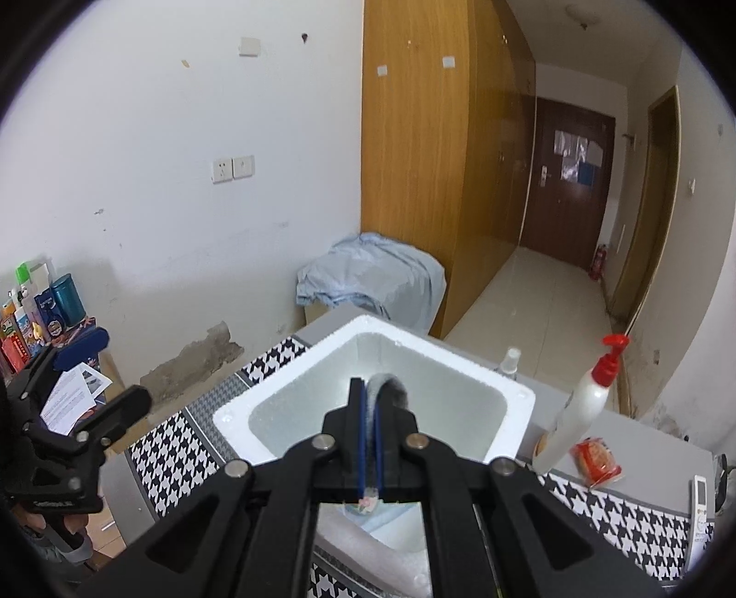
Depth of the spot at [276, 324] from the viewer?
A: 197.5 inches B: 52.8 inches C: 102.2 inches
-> B
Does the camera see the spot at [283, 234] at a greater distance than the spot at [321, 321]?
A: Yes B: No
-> A
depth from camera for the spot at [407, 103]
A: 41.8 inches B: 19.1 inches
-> A
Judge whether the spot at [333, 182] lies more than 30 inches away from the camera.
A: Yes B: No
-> A
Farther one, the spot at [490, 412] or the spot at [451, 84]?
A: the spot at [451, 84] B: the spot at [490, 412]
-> A
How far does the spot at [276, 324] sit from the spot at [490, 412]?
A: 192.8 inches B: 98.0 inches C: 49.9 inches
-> C
